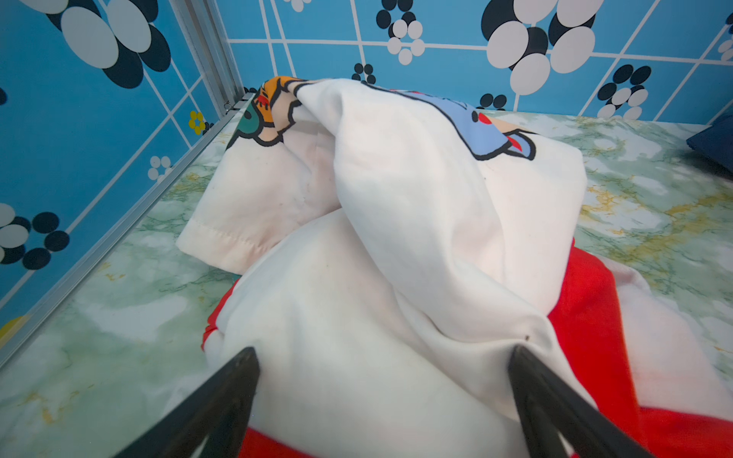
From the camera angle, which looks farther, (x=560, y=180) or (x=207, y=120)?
(x=207, y=120)

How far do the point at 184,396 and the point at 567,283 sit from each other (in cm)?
21.8

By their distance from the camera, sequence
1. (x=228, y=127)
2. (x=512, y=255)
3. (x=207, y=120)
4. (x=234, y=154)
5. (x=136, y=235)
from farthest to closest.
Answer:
1. (x=207, y=120)
2. (x=228, y=127)
3. (x=136, y=235)
4. (x=234, y=154)
5. (x=512, y=255)

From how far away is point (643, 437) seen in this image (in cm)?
10.0

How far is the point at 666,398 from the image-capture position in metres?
0.108

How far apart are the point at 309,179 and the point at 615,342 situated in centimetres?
17.5

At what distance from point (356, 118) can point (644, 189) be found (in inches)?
13.73

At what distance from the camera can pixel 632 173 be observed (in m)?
0.298

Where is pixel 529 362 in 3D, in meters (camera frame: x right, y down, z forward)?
(0.048, 0.045, 0.083)

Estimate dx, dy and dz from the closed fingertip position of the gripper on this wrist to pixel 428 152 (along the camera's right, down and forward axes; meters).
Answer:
(0.018, -0.072, 0.002)

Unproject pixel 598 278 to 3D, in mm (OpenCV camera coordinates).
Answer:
(110, 31, 131)

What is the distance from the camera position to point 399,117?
0.335 ft

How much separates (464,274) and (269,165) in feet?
0.457

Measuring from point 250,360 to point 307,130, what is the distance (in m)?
0.110

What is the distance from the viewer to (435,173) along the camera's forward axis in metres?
0.093

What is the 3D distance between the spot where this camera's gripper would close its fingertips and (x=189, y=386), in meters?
0.132

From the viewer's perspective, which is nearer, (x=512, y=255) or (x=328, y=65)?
(x=512, y=255)

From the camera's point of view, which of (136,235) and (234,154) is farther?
(136,235)

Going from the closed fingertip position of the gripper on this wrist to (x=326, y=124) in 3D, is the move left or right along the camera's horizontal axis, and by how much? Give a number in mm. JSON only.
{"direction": "left", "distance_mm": 23}

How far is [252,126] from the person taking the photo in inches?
6.60

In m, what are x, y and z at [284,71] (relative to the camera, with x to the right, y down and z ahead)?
(-0.154, -0.210, 0.407)

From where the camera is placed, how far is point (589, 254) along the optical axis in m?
0.145

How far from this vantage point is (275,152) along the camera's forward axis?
0.167 metres

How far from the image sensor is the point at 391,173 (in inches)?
3.75

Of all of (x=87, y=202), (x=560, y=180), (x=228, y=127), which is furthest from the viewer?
(x=228, y=127)

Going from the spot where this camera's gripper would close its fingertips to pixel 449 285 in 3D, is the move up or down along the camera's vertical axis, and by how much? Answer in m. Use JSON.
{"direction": "up", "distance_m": 0.029}

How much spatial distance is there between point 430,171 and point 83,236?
34.9 cm
